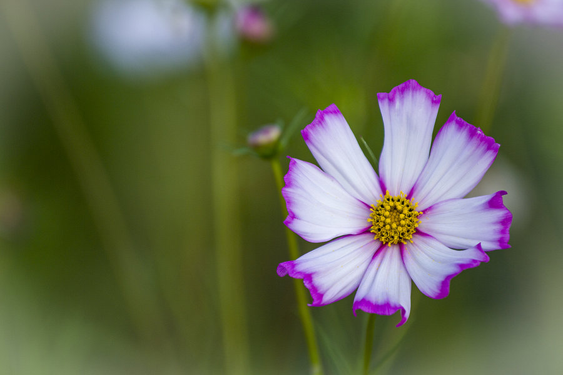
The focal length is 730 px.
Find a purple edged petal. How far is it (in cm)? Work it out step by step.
Position in the image: (406, 134)
Endpoints: (397, 194), (413, 79)
Apparent size = sqrt((413 - 397)^2 + (194 - 79)^2) = 116 px
Real size ≈ 3.2 cm
Distance = focal length * real size / apparent size = 730 * 3.2 / 116 = 20.1 cm
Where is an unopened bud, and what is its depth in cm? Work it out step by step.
Position in the image: (265, 140)
Endpoints: (254, 150), (279, 127)
Apparent size = sqrt((279 - 254)^2 + (150 - 127)^2) = 34 px
Real size ≈ 1.0 cm
Distance = focal length * real size / apparent size = 730 * 1.0 / 34 = 21.5 cm
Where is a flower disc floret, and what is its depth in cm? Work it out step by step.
Position in the image: (394, 219)
Endpoints: (389, 245), (400, 192)
Apparent size = sqrt((400 - 389)^2 + (245 - 192)^2) = 54 px
Real size ≈ 1.5 cm
Distance = focal length * real size / apparent size = 730 * 1.5 / 54 = 20.3 cm
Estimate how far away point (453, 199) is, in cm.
19.7
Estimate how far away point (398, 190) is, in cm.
20.6
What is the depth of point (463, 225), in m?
0.194
